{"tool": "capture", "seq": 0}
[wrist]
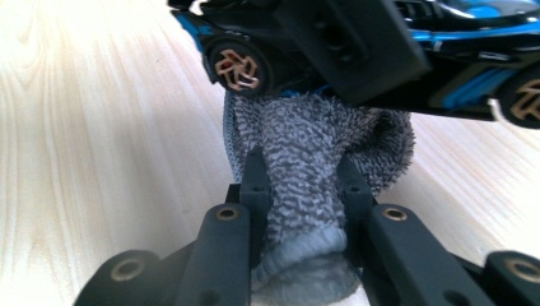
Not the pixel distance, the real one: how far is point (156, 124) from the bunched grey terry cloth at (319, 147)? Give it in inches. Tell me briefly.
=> approx 6.0in
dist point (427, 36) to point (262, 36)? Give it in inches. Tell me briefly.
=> Around 1.8in, point to point.
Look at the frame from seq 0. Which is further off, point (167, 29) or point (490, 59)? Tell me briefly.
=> My answer is point (167, 29).
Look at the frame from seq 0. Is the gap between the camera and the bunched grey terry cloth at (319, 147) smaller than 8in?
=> Yes.
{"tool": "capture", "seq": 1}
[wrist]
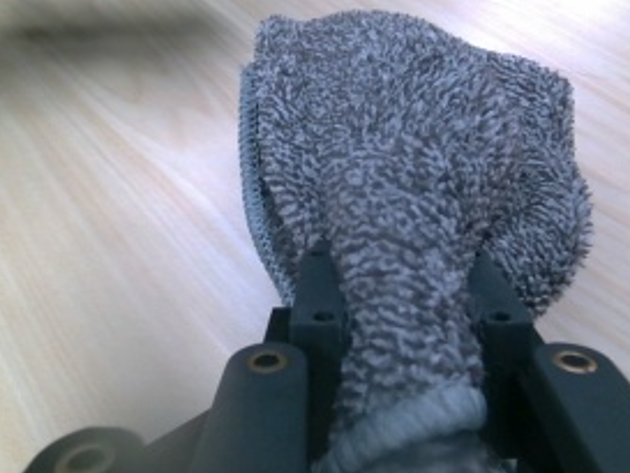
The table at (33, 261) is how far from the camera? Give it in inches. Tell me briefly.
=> That's 7.7in.
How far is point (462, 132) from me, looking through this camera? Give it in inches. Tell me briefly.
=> The camera is 4.1in from point (462, 132).
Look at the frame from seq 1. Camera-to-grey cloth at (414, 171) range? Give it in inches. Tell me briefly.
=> Around 3.7in.
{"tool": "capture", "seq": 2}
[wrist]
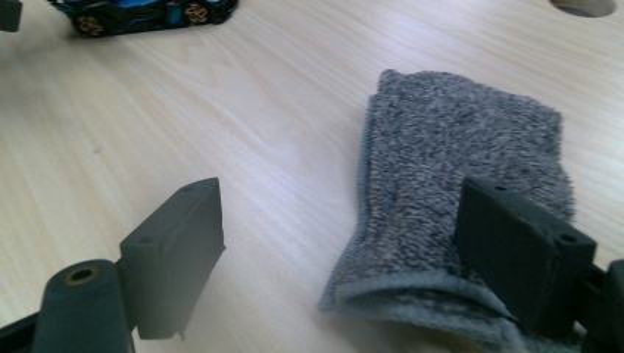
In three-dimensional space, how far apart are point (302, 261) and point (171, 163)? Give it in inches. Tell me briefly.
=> Around 4.0in, point to point.
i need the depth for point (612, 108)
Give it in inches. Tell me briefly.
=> About 7.9in from the camera.
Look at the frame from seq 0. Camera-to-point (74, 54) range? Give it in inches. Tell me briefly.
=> About 9.9in.
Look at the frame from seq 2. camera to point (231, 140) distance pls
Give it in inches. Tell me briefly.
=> Depth: 8.0in.
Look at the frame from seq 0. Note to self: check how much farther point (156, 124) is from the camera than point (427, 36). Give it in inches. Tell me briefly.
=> Around 5.0in deeper.
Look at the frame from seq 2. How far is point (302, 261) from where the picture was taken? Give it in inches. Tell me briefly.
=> 6.2in from the camera.
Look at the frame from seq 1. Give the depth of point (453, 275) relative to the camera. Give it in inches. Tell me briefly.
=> Roughly 3.2in.
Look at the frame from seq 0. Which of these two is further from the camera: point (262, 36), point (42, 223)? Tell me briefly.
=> Point (42, 223), I'd say.
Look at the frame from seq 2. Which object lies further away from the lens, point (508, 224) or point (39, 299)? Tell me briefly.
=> Point (39, 299) is further away.
